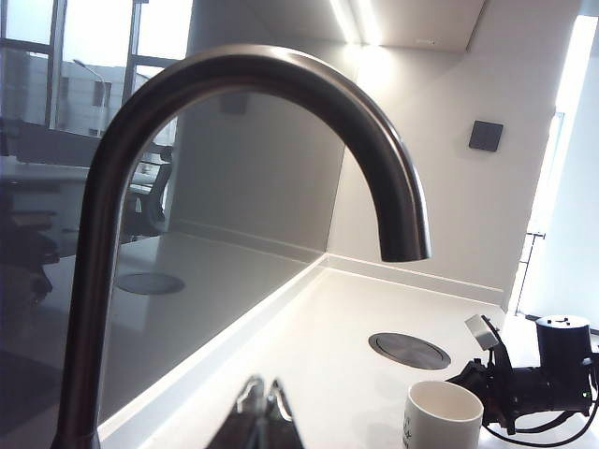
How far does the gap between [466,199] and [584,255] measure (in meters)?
2.45

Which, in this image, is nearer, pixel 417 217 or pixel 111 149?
pixel 417 217

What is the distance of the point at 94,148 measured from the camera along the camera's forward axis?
1.220 feet

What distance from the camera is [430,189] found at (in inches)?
52.22

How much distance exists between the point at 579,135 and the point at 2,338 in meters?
3.60

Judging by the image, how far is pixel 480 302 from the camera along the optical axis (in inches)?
51.83

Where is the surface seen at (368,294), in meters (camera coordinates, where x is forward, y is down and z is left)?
(1.243, 0.201, -0.178)

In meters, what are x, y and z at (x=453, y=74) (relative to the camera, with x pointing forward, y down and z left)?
(1.267, -0.449, -0.433)

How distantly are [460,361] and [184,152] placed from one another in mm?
677

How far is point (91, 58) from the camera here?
35.3cm

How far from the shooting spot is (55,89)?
0.32 metres

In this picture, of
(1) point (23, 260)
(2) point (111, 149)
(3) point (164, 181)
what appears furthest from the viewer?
(3) point (164, 181)

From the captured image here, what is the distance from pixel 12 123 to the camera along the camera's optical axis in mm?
294

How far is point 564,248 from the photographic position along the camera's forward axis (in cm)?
319.1

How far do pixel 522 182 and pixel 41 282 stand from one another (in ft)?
4.12

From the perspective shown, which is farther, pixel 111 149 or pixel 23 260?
pixel 23 260

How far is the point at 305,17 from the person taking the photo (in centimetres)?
88.3

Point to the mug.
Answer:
(442,417)
